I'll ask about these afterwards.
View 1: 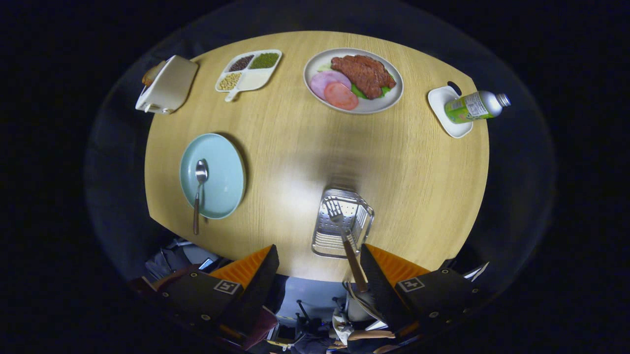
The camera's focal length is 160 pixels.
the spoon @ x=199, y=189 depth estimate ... 12 inches.
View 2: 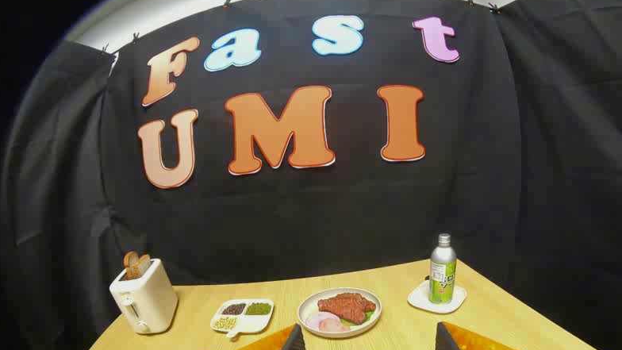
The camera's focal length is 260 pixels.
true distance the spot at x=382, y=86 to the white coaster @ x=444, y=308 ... 30 inches.
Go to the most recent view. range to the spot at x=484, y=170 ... 30 inches.
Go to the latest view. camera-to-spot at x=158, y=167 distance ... 31 inches.
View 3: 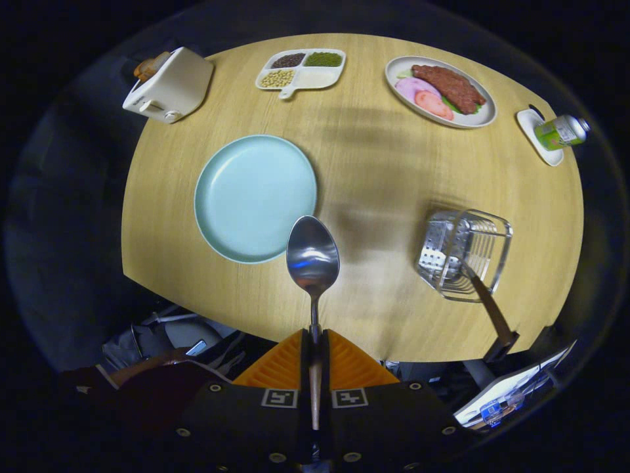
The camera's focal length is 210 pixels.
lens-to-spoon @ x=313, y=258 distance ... 6 inches.
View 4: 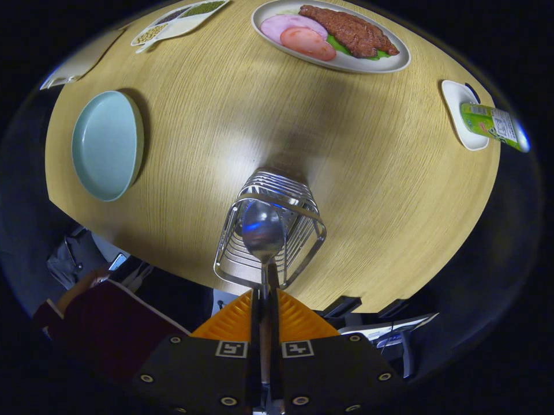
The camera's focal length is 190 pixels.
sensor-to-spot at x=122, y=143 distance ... 8 inches.
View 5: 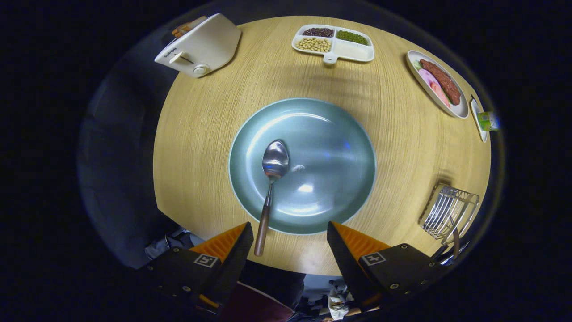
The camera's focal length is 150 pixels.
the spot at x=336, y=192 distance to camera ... 8 inches.
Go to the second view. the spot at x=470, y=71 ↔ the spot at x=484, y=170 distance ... 17 inches.
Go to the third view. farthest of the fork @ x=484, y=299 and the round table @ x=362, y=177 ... The round table.
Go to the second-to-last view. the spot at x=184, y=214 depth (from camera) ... 10 inches.
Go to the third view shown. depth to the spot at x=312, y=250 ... 6 inches.
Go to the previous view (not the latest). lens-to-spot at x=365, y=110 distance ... 7 inches.
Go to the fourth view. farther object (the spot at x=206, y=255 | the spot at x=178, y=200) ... The spot at x=206, y=255.
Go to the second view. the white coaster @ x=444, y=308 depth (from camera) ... 17 inches.
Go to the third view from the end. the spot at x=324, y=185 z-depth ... 11 inches.
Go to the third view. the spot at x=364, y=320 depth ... 11 inches.
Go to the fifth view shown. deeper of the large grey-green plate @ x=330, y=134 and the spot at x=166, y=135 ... The spot at x=166, y=135.
